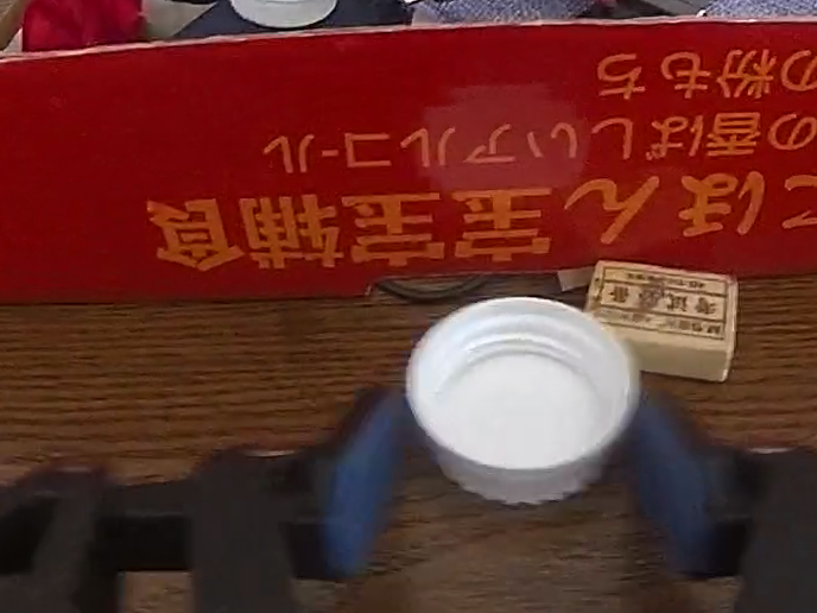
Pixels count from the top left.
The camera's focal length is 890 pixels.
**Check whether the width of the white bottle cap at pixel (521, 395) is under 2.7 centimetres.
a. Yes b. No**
b

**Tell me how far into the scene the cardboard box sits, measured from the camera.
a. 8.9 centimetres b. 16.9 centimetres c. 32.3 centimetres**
b

